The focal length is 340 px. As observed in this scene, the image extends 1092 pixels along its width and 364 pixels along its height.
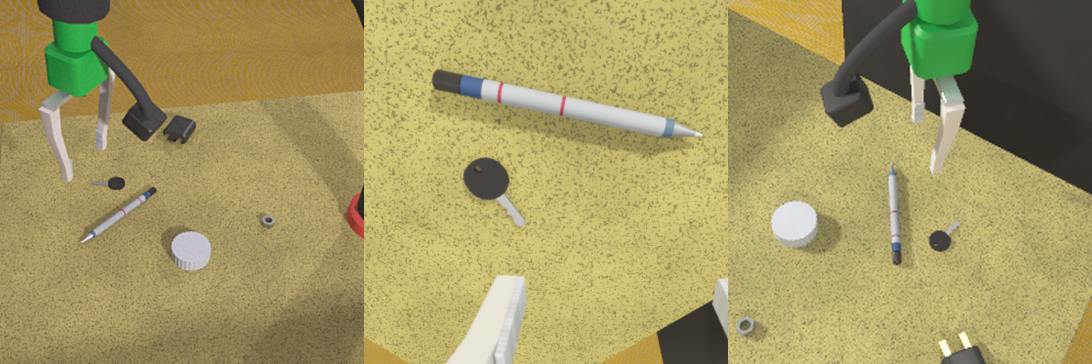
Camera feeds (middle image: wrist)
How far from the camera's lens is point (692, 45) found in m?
0.161

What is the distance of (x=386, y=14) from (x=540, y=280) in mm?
172

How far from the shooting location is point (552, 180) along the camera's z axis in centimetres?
20.0

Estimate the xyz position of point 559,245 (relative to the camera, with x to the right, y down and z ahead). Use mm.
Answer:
(9, 41, 219)

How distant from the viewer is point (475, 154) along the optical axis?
0.652 ft

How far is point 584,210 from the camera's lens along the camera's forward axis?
0.675 ft

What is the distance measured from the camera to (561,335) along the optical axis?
25.3 centimetres

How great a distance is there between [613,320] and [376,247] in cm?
16.8

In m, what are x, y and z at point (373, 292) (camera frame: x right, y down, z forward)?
(-0.120, 0.078, 0.252)

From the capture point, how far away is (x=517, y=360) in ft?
0.885

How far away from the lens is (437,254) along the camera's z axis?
0.232m

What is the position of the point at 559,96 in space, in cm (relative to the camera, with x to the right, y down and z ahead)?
(0.7, -4.2, 17.3)

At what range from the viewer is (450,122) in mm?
192

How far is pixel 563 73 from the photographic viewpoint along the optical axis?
174 mm
